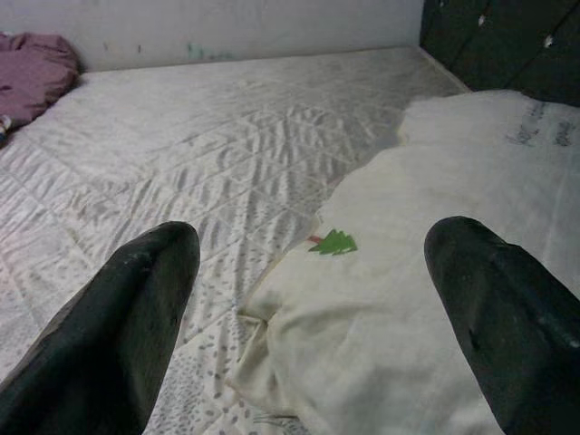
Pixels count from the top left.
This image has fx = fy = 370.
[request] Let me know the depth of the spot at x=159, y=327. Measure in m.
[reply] 0.076
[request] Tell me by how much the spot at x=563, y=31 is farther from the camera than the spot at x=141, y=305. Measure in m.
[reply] 0.589
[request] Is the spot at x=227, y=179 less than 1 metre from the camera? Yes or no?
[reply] Yes
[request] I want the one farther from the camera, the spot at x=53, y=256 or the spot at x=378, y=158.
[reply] spot at x=53, y=256
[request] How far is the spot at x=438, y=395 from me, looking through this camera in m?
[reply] 0.284
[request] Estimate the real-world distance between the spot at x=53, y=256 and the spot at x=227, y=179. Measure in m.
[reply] 0.327
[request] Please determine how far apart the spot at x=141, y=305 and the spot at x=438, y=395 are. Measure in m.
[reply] 0.286
